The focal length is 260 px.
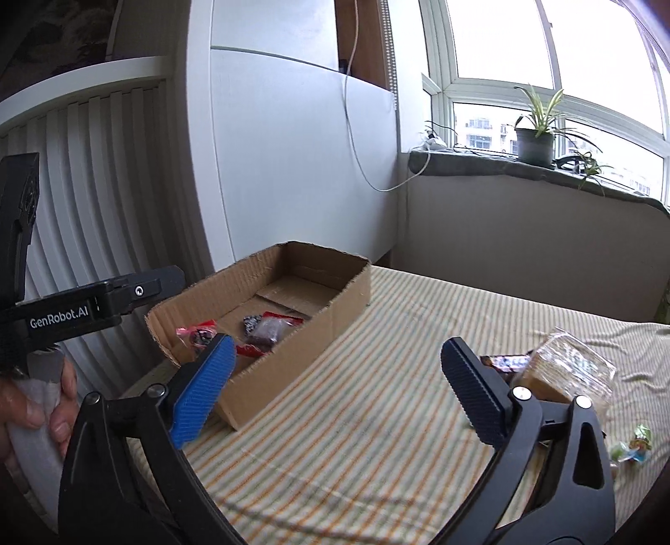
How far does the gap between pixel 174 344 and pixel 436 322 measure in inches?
13.15

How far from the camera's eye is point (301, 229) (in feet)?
1.539

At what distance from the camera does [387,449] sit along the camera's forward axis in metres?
0.164

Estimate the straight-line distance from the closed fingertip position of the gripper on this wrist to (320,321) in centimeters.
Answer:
12.1

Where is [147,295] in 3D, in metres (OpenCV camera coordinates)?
(-0.122, 0.020, 0.133)

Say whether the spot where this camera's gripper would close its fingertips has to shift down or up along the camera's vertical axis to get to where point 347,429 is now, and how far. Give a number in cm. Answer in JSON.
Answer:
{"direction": "down", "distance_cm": 10.2}

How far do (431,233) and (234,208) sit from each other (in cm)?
63.5

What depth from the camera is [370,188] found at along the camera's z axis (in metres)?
0.653

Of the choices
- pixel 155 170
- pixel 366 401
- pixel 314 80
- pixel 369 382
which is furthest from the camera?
pixel 314 80

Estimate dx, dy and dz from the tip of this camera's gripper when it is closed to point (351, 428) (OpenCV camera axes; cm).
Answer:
(1.2, 10.1, 5.7)

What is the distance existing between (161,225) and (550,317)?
2.040 feet

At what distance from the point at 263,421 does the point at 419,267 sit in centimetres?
76.6

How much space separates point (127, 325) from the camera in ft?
1.082

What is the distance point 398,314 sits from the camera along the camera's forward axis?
0.328m

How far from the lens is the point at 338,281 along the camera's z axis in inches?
14.92

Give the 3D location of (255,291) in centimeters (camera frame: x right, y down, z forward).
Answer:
(-12.3, 4.1, 37.9)

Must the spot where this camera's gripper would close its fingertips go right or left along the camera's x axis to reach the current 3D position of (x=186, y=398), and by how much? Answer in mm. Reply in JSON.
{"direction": "left", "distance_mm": 48}

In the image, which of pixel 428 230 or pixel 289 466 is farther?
pixel 428 230

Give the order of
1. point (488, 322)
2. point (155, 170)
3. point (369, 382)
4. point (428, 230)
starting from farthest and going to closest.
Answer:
1. point (428, 230)
2. point (155, 170)
3. point (488, 322)
4. point (369, 382)

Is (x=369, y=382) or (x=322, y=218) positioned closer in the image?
(x=369, y=382)

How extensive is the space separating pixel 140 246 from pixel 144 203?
71mm

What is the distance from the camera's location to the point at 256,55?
28.1 centimetres

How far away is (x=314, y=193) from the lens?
477 mm

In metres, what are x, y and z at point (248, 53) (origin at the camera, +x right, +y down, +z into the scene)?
(-0.130, -0.311, 0.269)

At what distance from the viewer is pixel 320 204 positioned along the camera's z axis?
501 mm

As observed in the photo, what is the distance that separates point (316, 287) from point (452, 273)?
1.869 feet

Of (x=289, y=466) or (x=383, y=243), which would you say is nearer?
(x=289, y=466)
